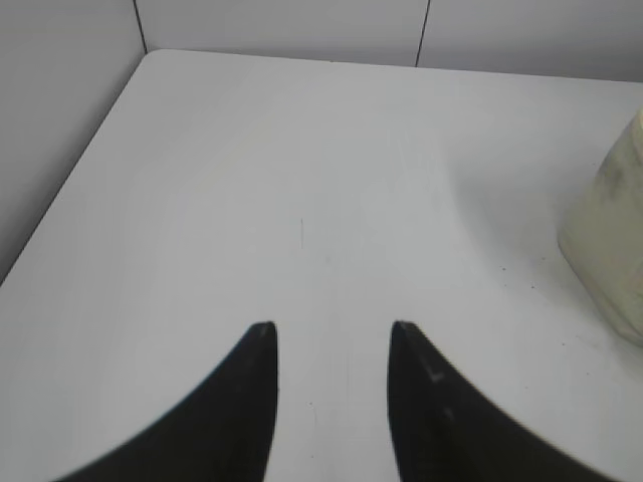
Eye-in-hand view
Can you tell how far point (548, 117) is from the camera? A rough figure will do.
635 millimeters
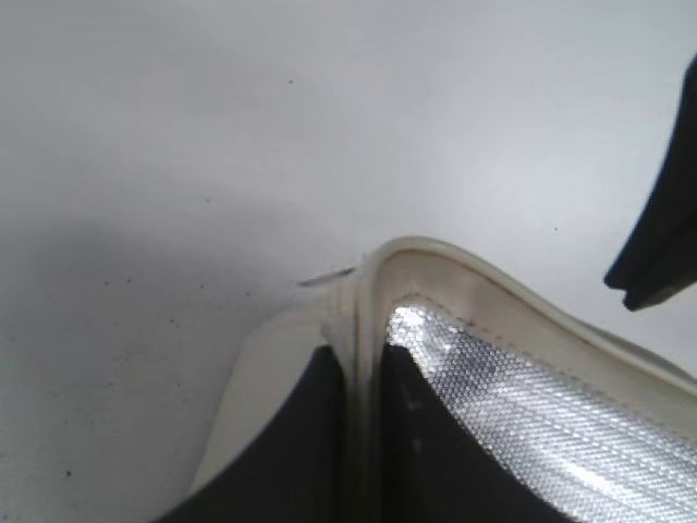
Can you tell how far point (110, 341) is from the camera? A rough figure will do.
237 millimeters
